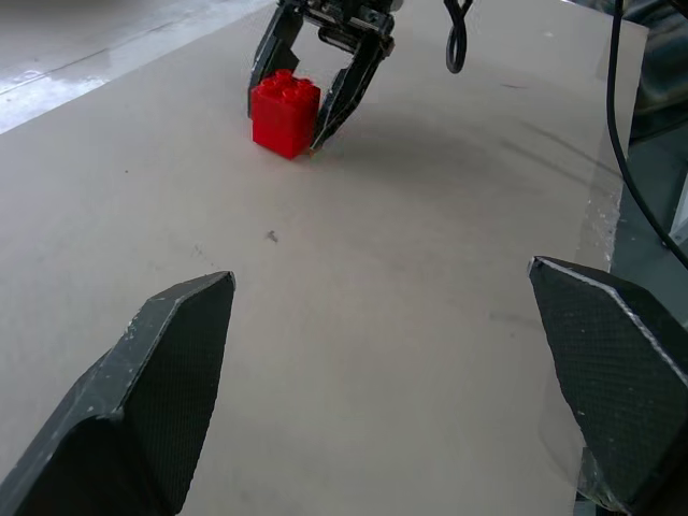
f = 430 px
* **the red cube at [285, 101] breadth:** 40mm.
